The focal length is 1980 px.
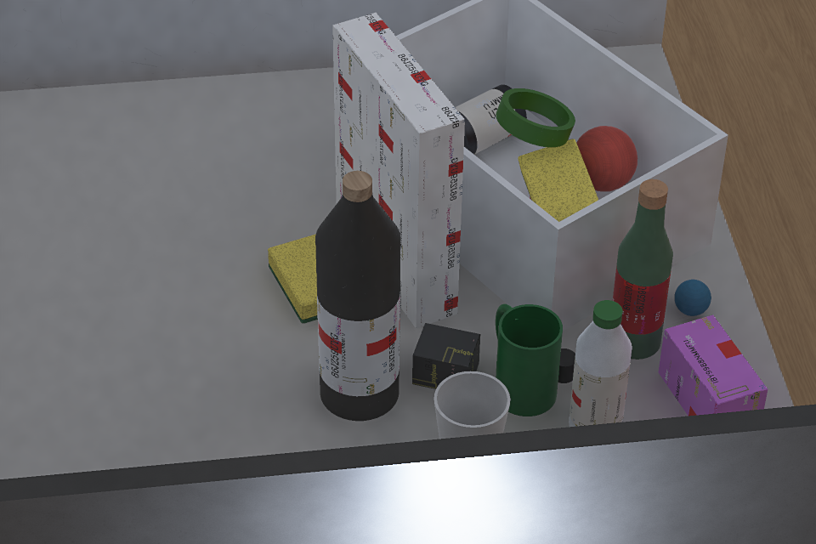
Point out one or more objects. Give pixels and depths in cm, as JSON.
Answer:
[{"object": "box", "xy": [444, 354], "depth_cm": 218.0}, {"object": "ball", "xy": [693, 297], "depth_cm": 226.6}]

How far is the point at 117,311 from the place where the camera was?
90.22 inches

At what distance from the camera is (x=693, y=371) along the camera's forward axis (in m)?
2.137

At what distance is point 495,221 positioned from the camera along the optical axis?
2.246 metres

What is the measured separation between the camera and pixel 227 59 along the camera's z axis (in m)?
2.634

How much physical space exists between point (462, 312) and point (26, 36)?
0.712 m

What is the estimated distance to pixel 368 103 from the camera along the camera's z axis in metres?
2.184

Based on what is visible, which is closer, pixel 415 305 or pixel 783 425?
pixel 783 425

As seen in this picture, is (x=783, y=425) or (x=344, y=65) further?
(x=344, y=65)

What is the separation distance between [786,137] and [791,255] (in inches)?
13.24

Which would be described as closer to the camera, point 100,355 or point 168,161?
point 100,355

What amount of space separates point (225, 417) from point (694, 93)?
1.987m

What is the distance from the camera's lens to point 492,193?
2.225 m

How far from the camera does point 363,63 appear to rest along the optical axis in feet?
7.088

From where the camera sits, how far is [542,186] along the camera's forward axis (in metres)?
2.309

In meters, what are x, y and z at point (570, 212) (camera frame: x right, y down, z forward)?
(0.187, -0.068, 2.280)

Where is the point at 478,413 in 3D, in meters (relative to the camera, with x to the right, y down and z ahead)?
(0.075, 0.151, 2.109)

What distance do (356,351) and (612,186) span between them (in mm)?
441
